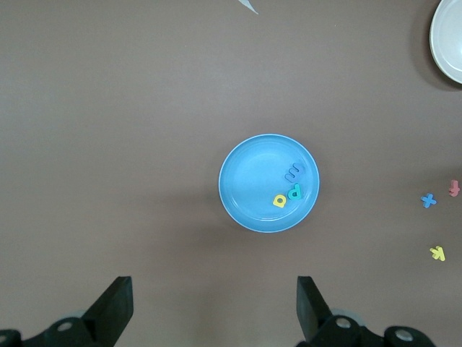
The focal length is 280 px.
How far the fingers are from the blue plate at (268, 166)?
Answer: 412 mm.
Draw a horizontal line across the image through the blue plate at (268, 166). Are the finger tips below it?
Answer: Yes.
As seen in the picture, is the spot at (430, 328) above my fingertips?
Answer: No.
